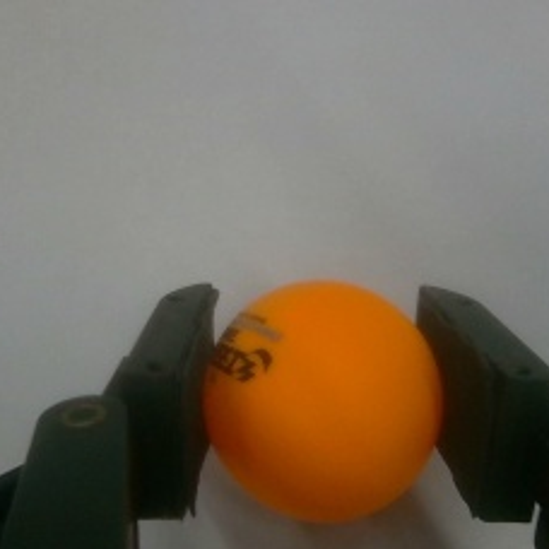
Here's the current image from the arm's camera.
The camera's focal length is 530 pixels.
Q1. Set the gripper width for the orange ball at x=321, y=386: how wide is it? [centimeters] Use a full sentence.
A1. For the orange ball at x=321, y=386, the width is 3.7 cm.

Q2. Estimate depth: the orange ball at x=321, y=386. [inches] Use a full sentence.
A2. The orange ball at x=321, y=386 lies at roughly 3.0 in from the camera.

